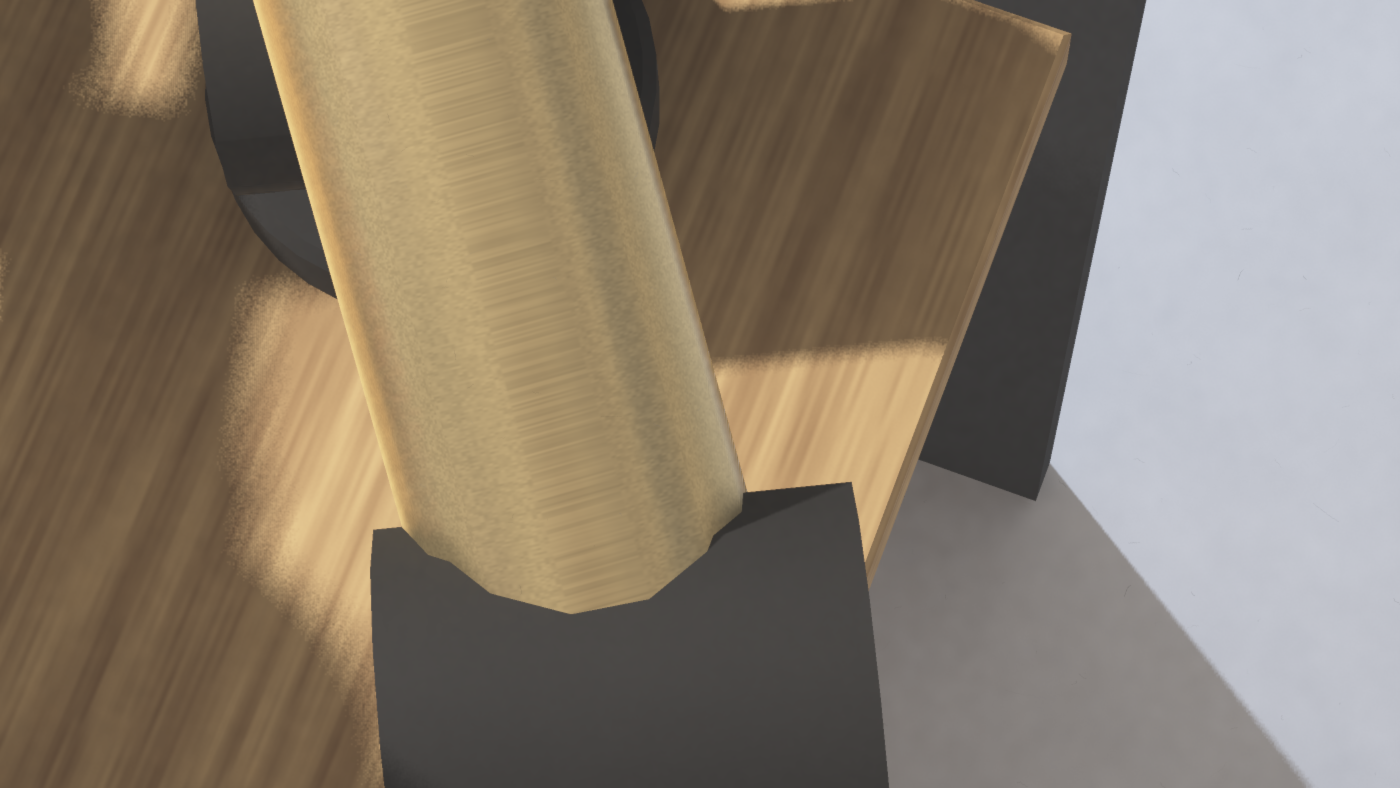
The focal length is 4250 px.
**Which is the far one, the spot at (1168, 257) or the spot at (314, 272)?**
spot at (1168, 257)

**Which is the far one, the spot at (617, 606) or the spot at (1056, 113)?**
spot at (1056, 113)

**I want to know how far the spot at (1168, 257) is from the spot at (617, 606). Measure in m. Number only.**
1.13

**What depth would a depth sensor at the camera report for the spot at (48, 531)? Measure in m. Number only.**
1.25

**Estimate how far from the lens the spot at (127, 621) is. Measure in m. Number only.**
1.25

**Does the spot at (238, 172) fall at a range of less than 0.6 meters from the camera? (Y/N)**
N

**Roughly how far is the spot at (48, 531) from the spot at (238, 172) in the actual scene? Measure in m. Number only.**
0.14

